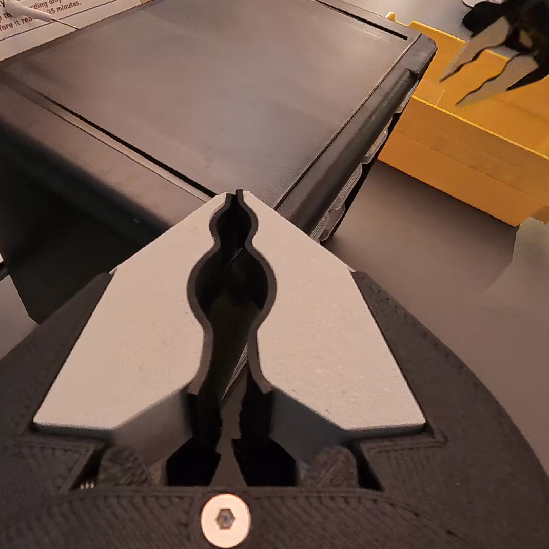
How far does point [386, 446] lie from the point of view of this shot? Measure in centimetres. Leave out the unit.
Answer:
6.7
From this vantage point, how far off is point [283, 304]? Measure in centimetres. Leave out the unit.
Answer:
8.9
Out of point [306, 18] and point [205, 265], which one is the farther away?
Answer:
point [306, 18]
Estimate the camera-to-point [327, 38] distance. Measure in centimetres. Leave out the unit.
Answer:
24.5
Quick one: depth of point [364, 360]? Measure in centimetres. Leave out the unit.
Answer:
7.9
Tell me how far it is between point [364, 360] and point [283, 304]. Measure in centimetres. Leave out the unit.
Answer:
2.0
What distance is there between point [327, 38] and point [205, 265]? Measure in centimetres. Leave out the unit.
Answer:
21.0
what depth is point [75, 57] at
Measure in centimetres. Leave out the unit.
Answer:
18.1
